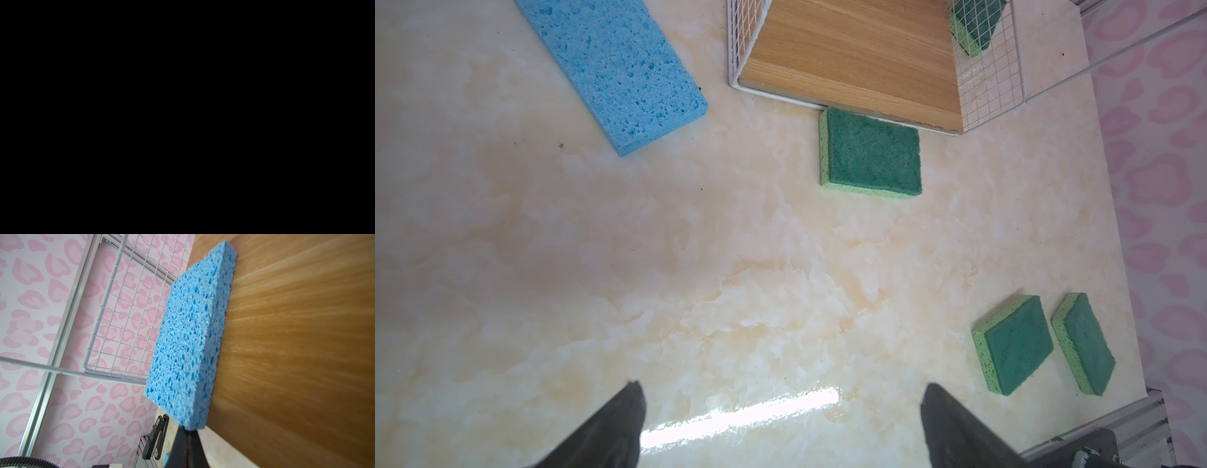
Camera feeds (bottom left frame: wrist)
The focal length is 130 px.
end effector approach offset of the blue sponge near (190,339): 0.9 inches
